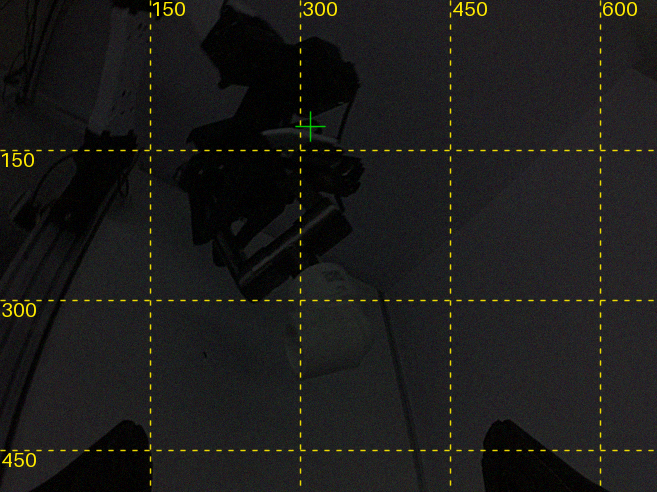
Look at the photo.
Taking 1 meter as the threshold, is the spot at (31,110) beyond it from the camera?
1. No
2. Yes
1.

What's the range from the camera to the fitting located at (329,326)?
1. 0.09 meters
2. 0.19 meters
2.

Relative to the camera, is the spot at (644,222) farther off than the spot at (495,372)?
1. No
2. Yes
1.

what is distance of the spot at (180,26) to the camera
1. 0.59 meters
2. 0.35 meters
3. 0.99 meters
1.

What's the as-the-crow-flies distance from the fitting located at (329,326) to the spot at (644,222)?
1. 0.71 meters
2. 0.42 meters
1.

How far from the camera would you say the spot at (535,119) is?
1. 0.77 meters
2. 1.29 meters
1.

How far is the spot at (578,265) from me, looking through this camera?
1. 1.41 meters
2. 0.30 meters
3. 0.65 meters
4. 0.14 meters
3.

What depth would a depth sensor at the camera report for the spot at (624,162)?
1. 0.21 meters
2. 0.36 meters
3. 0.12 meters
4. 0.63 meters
4.

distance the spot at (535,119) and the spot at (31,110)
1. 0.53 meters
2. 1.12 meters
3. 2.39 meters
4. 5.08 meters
2.

